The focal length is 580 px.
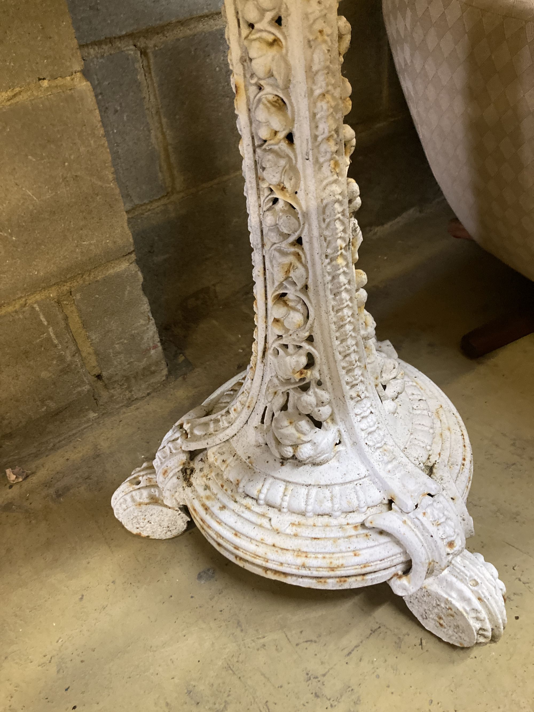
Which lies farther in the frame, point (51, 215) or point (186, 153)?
point (186, 153)

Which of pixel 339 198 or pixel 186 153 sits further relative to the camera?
pixel 186 153

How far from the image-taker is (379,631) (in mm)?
860

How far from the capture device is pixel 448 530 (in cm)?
78

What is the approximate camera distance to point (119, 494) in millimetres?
972

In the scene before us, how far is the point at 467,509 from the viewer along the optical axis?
0.93 m

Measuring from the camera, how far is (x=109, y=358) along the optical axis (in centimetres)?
122

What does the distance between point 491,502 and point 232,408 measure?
484mm

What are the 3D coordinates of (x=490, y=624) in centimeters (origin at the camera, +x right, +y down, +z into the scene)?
(30, 36, 78)

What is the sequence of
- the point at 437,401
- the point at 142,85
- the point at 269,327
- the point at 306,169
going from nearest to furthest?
1. the point at 306,169
2. the point at 269,327
3. the point at 437,401
4. the point at 142,85

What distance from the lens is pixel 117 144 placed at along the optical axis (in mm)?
1189

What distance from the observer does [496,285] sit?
1.50m

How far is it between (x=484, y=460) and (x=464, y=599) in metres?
0.36

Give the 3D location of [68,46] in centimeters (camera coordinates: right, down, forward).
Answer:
(-32, -50, 94)

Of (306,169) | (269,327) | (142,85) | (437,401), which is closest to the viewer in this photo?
(306,169)

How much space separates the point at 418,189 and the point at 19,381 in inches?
50.4

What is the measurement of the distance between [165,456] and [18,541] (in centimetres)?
34

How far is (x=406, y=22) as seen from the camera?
1128 mm

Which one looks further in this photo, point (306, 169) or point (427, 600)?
point (427, 600)

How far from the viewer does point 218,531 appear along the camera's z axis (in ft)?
2.86

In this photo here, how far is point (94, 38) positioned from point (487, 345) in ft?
3.30

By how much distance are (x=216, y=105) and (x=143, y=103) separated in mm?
179

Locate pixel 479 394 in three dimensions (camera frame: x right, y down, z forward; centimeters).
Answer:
(44, 8, 121)
